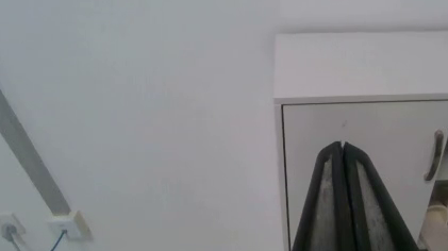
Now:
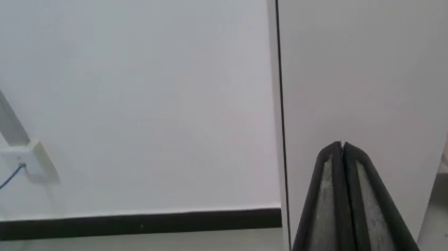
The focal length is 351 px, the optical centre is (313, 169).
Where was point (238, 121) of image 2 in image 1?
[249, 194]
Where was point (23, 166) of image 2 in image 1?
[65, 232]
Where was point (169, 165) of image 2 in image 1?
[189, 227]
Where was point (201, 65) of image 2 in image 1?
[219, 154]
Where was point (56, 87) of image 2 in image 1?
[96, 172]
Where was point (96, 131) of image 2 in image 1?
[127, 203]
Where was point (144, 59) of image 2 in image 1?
[171, 150]
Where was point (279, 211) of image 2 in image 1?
out of view
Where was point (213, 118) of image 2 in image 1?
[227, 192]
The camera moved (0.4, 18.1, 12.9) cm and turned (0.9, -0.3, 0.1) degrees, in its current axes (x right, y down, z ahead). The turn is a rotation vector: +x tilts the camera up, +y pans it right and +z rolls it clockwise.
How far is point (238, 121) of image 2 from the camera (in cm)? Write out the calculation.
Same point in image 1: (249, 194)
Lens distortion: small
Corrected for the turn = (249, 194) rotated by (-0.9, 0.3, -0.1) degrees = (251, 200)
Disparity in y = 200 - 121 = 79 px
Pixels from centre = 200 - 169 = 31 px
Depth = (focal length · move down - pixels from centre · move ahead) / disparity = (351 · 18.1 - 31 · 12.9) / 79 = (6353.1 - 399.9) / 79 = 5953.2 / 79 = 75.4 cm
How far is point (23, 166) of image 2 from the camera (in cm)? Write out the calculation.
Same point in image 1: (65, 232)
Lens distortion: small
Corrected for the turn = (65, 232) rotated by (-0.9, 0.3, -0.1) degrees = (67, 238)
Disparity in y = 238 - 166 = 72 px
Pixels from centre = 238 - 169 = 69 px
Depth = (focal length · move down - pixels from centre · move ahead) / disparity = (351 · 18.1 - 69 · 12.9) / 72 = (6353.1 - 890.1) / 72 = 5463 / 72 = 75.9 cm
